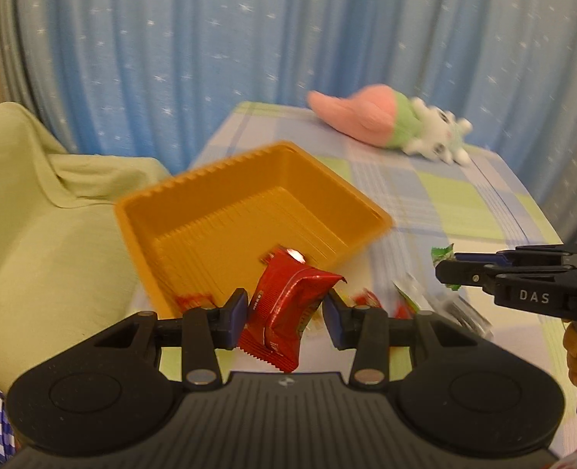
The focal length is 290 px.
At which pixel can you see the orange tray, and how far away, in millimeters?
(201, 228), 370 millimeters

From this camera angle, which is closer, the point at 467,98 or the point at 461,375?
the point at 461,375

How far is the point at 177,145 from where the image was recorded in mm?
863

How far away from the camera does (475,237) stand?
0.416m

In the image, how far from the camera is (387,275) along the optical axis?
0.350 m

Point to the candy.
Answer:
[443, 253]

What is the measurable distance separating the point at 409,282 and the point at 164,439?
32.7 centimetres

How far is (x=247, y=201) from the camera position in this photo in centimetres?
41.4

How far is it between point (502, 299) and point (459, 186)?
1.496ft

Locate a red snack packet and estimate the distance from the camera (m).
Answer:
(289, 309), 0.139 m

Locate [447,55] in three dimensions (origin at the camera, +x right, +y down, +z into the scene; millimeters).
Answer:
(451, -498, 599)

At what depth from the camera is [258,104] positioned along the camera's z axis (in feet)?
2.290

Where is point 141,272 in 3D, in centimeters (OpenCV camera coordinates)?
(-13.5, 3.6, 23.9)

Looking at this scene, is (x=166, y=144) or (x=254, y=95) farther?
(x=166, y=144)

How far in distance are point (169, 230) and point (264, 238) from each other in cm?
12.7

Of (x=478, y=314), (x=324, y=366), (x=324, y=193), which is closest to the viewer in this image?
(x=324, y=366)

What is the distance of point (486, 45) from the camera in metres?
0.527

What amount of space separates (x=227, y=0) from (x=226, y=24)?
72mm

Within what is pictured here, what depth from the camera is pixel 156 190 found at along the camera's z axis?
0.322 metres

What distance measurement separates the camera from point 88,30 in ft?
1.839

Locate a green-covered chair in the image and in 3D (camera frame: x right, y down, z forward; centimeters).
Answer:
(43, 220), at (-89.9, -4.2, 76.8)
